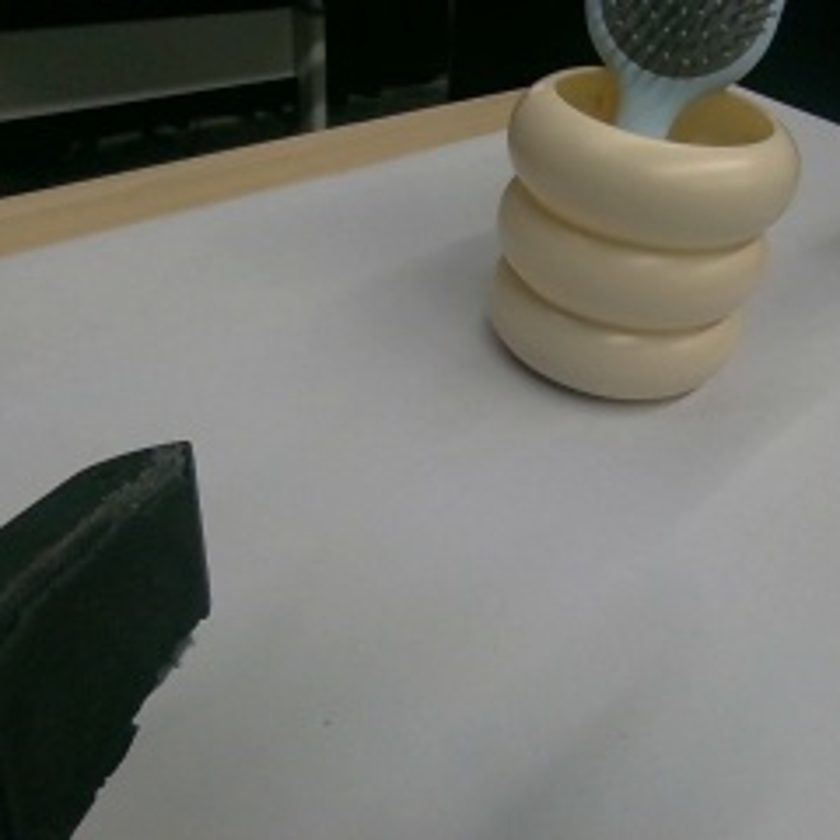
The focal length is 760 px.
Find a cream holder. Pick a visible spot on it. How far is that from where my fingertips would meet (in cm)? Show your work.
Where the fingertips would meet: pixel (572, 470), depth: about 11.4 cm
Cream holder: pixel (638, 215), depth: about 24.0 cm
Ahead = object depth - fingertip depth = 24.0 - 11.4 = 12.6 cm
Right of the fingertips: about 3.2 cm
Down from the fingertips: about -7.2 cm
Distance = sqrt(ahead^2 + right^2 + down^2) = sqrt(12.6^2 + 3.2^2 + (-7.2)^2) = 14.9 cm
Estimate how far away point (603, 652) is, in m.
0.212
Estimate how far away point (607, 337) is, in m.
0.272
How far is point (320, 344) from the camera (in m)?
0.298
